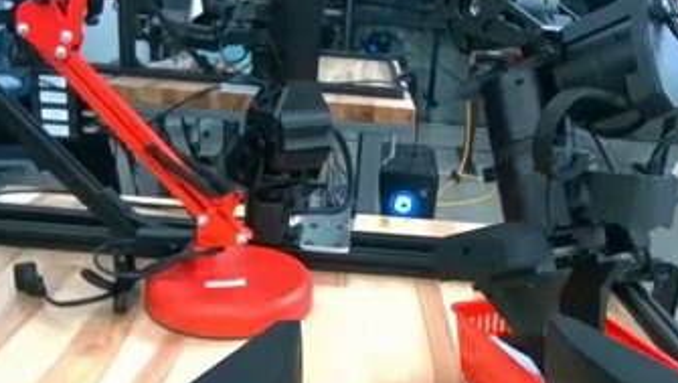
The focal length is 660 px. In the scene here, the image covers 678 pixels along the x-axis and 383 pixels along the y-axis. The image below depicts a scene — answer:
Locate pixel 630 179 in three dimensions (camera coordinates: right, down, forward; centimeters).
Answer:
(17.6, -0.7, 39.1)

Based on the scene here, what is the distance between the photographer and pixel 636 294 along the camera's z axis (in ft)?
2.056

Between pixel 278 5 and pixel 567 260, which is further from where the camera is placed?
pixel 278 5

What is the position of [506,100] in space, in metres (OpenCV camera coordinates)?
(0.109, -0.059, 0.429)

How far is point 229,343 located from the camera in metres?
0.528

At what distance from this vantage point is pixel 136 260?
64.5 centimetres

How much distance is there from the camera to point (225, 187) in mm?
593

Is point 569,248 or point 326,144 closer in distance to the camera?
point 569,248

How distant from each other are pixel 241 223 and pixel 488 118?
0.255 metres

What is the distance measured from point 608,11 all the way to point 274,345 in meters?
0.372

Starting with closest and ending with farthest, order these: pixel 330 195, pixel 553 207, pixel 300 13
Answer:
1. pixel 553 207
2. pixel 300 13
3. pixel 330 195

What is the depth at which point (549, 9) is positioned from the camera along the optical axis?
1.435 ft

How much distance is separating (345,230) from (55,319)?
298 mm

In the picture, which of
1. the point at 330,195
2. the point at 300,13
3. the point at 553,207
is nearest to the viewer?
the point at 553,207

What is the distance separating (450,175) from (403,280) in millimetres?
3256

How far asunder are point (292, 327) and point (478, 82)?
0.373 metres

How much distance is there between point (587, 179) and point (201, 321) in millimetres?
313

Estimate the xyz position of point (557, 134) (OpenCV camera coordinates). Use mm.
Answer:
(138, -35, 412)

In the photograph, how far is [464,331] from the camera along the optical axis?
1.590ft

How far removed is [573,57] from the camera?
15.89 inches

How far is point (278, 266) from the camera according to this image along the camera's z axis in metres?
0.612

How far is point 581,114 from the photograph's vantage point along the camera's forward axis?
1.343 ft

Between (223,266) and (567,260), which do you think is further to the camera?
(223,266)
